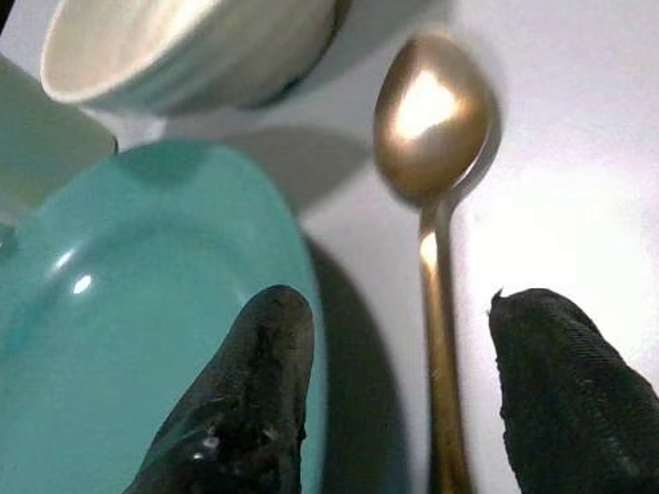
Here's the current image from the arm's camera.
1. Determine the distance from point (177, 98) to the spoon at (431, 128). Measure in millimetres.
roughly 84 millimetres
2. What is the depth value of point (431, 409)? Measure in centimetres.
Close to 13.2 centimetres.
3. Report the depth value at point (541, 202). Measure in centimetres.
14.3 centimetres from the camera.
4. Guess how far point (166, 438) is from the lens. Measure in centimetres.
Estimated at 6.5 centimetres.
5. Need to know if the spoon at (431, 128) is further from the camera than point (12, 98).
no
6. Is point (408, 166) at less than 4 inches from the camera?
no
